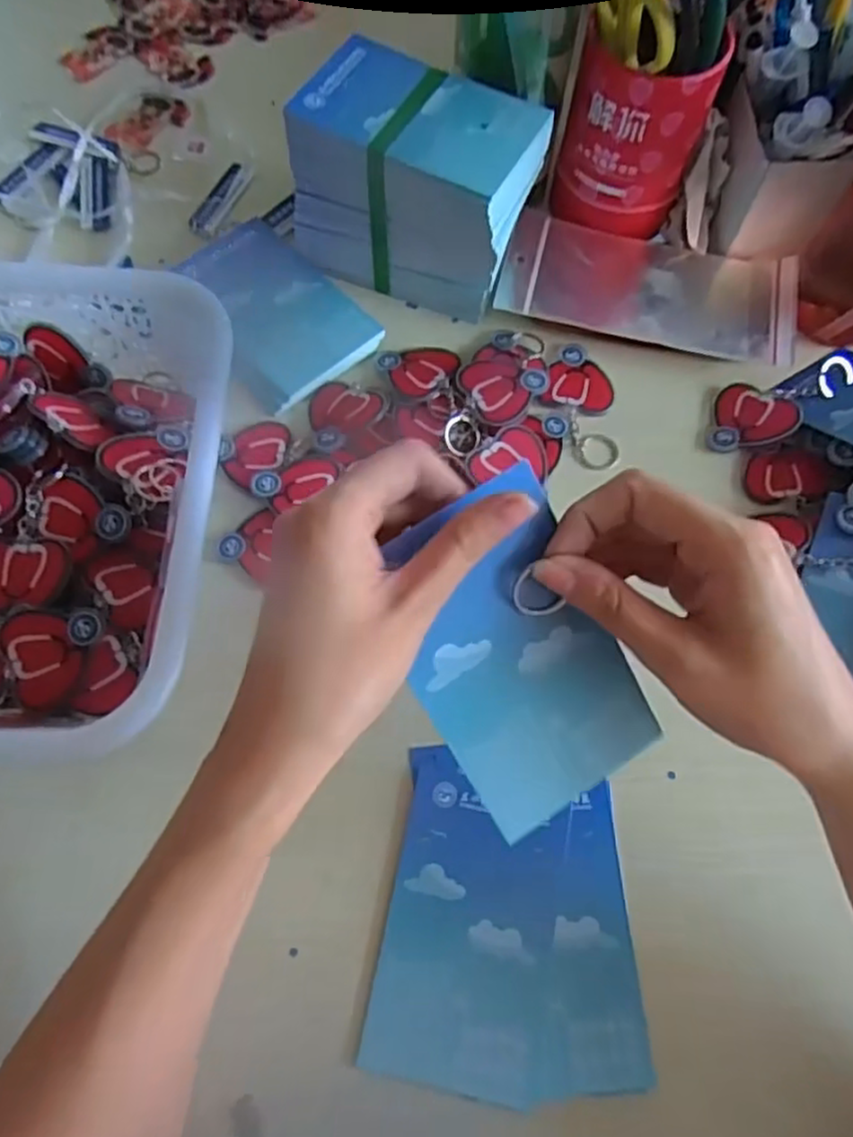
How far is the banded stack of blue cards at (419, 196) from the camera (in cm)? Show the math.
Endpoints: (283, 112), (523, 207)
Physical span ≈ 16.5 cm
Apparent span = sqrt((523 - 283)^2 + (207 - 112)^2) = 258 px
Focal length ≈ 710 px
Distance = focal length * physical span / apparent span = 710 * 16.5 / 258 = 45.4 cm
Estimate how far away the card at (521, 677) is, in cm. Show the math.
Endpoints: (437, 512), (577, 801)
Physical span ≈ 12.4 cm
Apparent span = sqrt((577 - 437)^2 + (801 - 512)^2) = 321 px
Distance = focal length * physical span / apparent span = 710 * 12.4 / 321 = 27.4 cm
